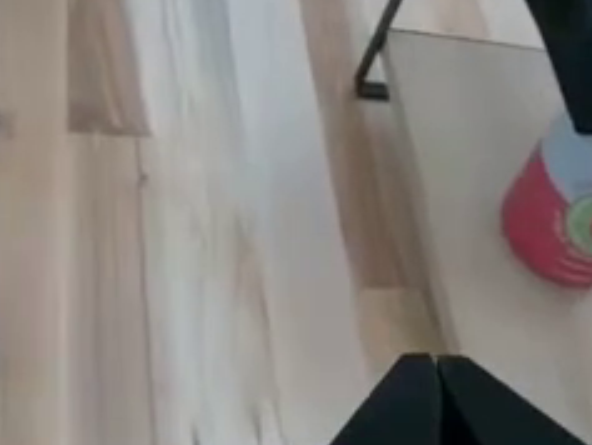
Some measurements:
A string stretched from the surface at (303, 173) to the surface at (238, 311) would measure 8.9cm.
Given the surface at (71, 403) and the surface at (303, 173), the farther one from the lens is the surface at (303, 173).
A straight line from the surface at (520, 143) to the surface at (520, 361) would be 12.7cm long.
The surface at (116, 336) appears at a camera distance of 35.2cm.
